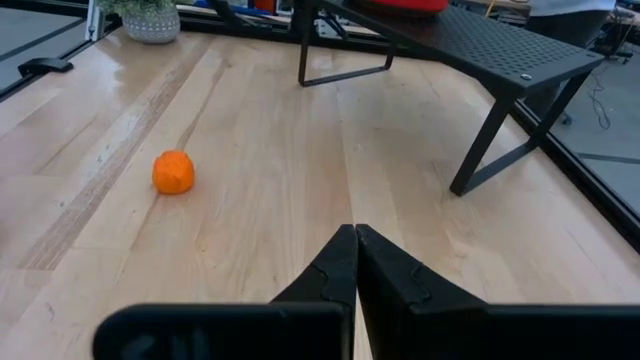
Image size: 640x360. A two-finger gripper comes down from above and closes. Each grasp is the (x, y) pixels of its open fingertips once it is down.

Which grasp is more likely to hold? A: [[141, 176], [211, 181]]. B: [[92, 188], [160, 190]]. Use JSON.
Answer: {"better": "A", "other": "finger_hits_object"}

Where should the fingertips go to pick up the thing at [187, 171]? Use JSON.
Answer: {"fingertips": [[142, 186], [205, 174]]}

